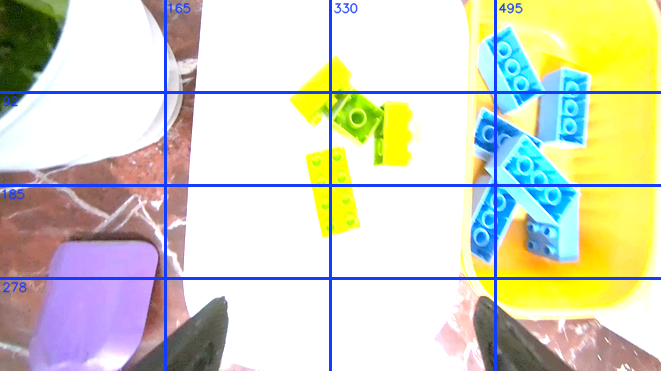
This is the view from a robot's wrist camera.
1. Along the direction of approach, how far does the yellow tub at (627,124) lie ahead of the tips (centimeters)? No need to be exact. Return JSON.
{"result_cm": 14}
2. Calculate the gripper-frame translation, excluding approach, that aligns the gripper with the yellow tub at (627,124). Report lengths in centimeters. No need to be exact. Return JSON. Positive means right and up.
{"right_cm": 23, "up_cm": 3}
